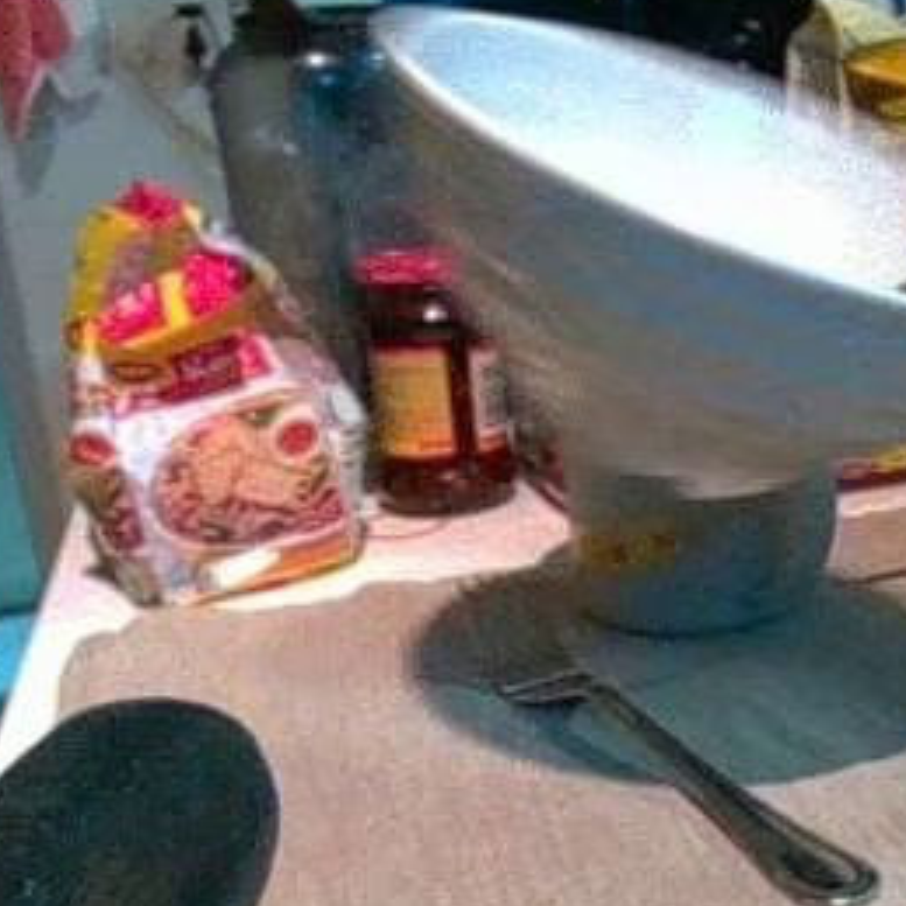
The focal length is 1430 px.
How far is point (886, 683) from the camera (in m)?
0.394
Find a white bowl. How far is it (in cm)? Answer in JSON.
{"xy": [683, 253], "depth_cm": 25.9}
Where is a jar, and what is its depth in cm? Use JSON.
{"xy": [435, 376], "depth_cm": 57.4}
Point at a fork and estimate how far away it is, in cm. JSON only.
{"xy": [809, 865], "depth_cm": 30.4}
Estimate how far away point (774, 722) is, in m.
0.376
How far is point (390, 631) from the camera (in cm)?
46.7
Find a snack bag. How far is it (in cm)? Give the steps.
Location: (218, 428)
Opposite edges: (210, 234), (220, 594)
Span in the image = √((220 − 210)² + (594 − 234)²) = 360 px
Real span ≈ 12.9 cm
Distance = focal length × real span / span in the image = 1430 × 12.9 / 360 = 51.2 cm
